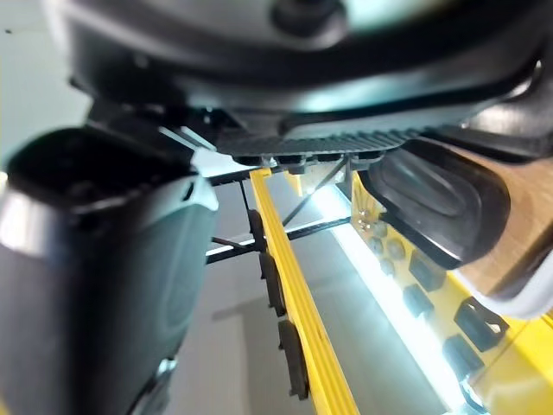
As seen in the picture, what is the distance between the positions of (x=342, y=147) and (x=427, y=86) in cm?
2.8

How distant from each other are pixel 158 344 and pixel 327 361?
0.567 meters

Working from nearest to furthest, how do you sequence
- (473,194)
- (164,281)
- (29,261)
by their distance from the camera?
(29,261), (164,281), (473,194)

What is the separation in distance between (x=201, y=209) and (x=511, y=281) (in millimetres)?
385

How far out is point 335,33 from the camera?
4.2 cm

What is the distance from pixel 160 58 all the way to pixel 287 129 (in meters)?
0.029

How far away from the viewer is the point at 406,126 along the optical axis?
6.0 centimetres

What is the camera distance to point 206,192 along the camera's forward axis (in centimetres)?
6.8

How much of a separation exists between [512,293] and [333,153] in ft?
1.184

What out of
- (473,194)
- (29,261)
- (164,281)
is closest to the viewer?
(29,261)

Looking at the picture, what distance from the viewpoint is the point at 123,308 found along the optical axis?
46mm

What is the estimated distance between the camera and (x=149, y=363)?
0.061 m

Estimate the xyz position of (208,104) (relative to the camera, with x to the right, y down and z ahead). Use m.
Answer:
(-0.015, -0.021, 0.051)

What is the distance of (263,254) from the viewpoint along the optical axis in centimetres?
94.5

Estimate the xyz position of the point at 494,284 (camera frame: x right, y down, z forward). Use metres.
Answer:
(0.265, 0.089, 0.328)

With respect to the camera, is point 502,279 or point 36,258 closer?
point 36,258

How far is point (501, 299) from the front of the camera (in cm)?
33.1

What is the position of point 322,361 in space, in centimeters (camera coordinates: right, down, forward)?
(8.0, 30.8, 54.3)

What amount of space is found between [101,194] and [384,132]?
0.197ft

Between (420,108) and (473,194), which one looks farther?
(473,194)

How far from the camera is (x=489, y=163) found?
0.944 ft

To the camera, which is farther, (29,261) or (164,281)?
(164,281)

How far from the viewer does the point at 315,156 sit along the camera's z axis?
95 mm
